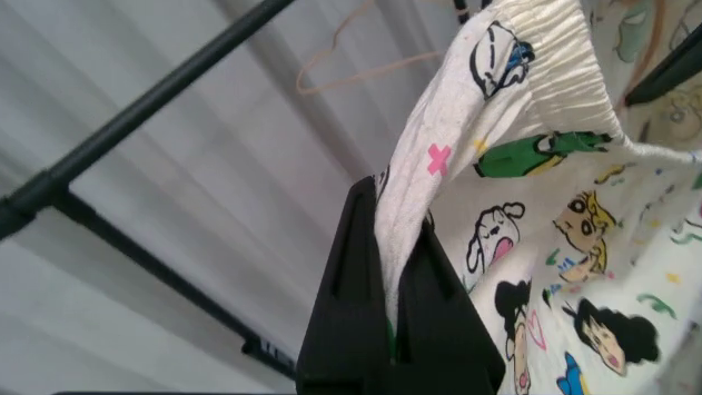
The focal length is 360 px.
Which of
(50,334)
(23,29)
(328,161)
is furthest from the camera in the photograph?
(328,161)

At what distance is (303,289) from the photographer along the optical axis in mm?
1148

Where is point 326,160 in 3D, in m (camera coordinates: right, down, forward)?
(-0.073, -0.107, 1.066)

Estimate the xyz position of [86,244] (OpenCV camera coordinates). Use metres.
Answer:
(-0.574, 0.101, 0.766)

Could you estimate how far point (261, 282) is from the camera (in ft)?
3.475

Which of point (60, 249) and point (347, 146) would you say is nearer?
point (60, 249)

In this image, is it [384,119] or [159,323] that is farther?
[384,119]

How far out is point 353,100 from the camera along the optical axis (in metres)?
1.045

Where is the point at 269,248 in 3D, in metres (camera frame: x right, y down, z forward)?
(-0.236, 0.149, 1.043)

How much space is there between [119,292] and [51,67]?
495 mm

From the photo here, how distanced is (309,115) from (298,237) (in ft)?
1.189

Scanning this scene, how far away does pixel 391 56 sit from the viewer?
41.72 inches

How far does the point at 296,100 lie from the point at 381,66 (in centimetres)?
27.9

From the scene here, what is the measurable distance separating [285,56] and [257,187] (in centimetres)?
34.5

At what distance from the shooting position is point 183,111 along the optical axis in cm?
80.9

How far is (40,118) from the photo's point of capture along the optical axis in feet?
2.132

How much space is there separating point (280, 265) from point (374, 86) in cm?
59.9

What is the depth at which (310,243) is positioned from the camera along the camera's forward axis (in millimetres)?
1120

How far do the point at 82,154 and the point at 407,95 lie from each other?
3.010ft

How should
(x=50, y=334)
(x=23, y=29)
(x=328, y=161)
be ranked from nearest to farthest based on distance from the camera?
(x=23, y=29) → (x=50, y=334) → (x=328, y=161)

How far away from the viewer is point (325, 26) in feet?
3.033

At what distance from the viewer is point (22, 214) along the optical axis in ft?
1.181
